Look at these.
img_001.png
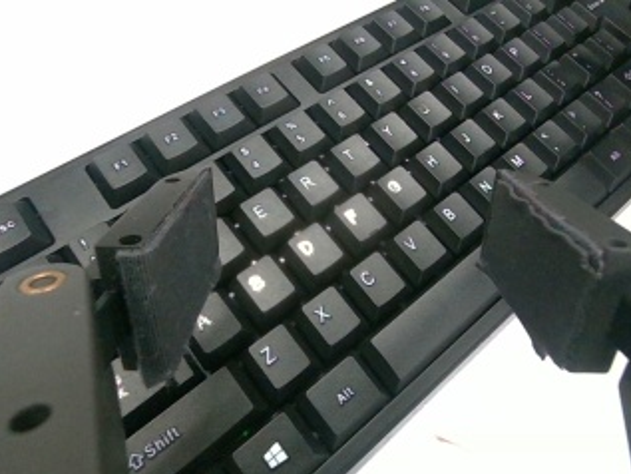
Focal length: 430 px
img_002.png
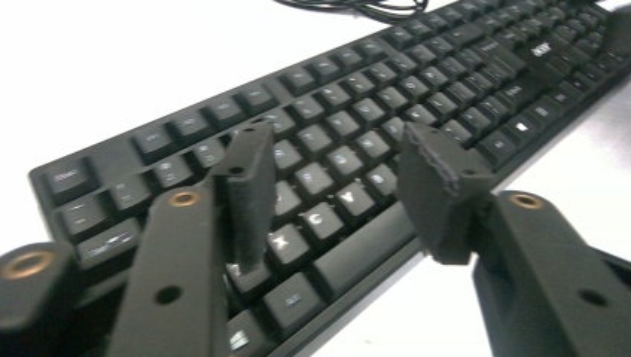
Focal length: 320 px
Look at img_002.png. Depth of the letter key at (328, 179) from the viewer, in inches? 6.0 in
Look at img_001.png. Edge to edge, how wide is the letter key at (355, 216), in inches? 0.6 in
